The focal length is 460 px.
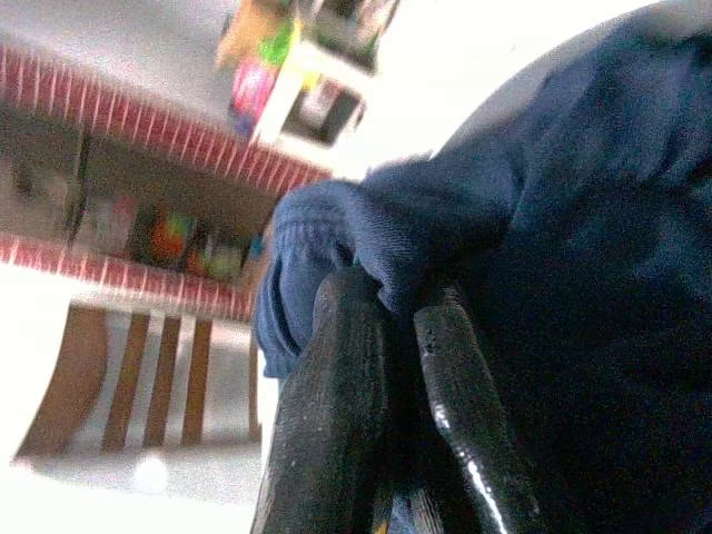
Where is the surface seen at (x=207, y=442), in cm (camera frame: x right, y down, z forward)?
(-34.7, 39.2, 102.1)

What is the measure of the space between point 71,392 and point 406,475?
3.509 ft

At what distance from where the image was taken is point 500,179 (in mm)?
115

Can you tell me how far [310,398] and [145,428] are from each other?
106.2cm

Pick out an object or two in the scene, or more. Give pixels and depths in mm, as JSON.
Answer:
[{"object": "navy garment", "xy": [557, 224], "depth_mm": 106}]

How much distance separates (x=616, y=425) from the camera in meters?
0.08

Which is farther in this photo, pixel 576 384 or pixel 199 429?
pixel 199 429

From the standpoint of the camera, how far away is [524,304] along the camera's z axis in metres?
0.10

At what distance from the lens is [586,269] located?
0.10m

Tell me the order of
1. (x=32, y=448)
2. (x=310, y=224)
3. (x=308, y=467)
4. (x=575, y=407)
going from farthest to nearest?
(x=32, y=448) > (x=310, y=224) > (x=575, y=407) > (x=308, y=467)

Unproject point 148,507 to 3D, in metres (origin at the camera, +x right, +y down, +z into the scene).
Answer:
(-0.429, 0.483, 0.912)

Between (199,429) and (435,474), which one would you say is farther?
(199,429)

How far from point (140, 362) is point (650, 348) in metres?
1.11

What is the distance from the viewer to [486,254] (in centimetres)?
10.3

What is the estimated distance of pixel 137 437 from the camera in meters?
0.95

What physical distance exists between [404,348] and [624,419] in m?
0.04

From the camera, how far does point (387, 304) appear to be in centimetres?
7.6

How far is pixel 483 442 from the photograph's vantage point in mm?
56
